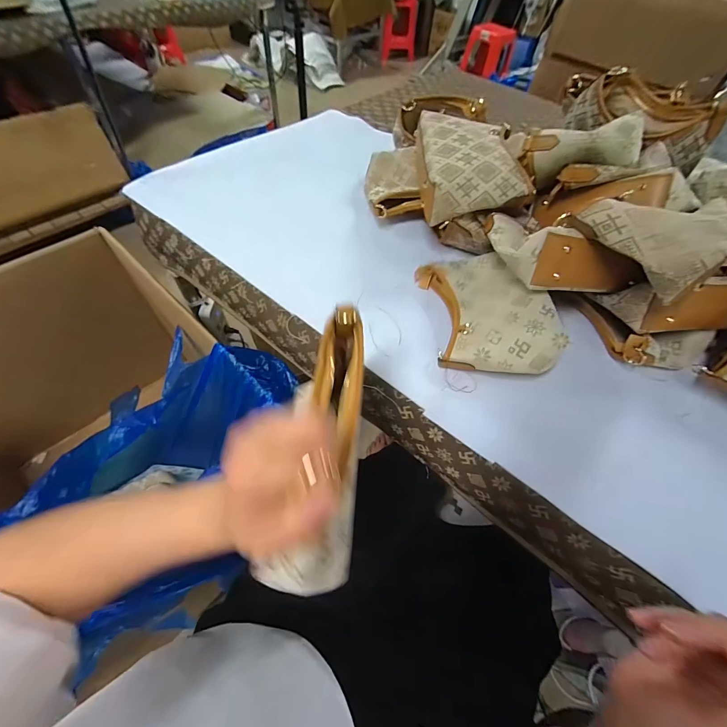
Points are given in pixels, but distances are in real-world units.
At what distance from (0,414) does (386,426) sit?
113.6 cm

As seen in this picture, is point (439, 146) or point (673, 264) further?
point (439, 146)

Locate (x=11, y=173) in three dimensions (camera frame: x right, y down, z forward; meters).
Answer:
(-1.298, -0.701, 1.243)

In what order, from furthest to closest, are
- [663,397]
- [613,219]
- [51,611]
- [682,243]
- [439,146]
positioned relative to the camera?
[439,146] → [663,397] → [613,219] → [682,243] → [51,611]

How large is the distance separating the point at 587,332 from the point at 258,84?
2420 mm

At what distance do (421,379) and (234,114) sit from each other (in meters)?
2.285

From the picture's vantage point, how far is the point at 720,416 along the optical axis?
16.34 inches

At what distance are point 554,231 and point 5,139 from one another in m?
1.812

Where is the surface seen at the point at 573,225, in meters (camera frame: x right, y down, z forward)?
(0.258, -0.170, 0.408)

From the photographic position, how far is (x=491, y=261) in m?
0.529

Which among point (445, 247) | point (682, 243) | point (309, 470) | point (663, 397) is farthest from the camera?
point (445, 247)

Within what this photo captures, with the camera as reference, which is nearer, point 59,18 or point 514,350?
point 514,350

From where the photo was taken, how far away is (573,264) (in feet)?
1.376

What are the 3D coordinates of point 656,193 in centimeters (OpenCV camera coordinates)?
(39.3, -22.8, 44.3)

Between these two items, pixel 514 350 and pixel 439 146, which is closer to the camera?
pixel 514 350

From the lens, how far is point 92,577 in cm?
23.9

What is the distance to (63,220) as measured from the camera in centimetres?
137.9

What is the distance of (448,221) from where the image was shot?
52.3 cm

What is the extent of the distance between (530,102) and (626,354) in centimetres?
96.7

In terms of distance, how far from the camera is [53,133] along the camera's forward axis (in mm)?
1266

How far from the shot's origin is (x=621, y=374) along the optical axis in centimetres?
46.6

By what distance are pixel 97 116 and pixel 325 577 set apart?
1.851 metres

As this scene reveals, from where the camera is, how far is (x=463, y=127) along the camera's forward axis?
0.534 meters
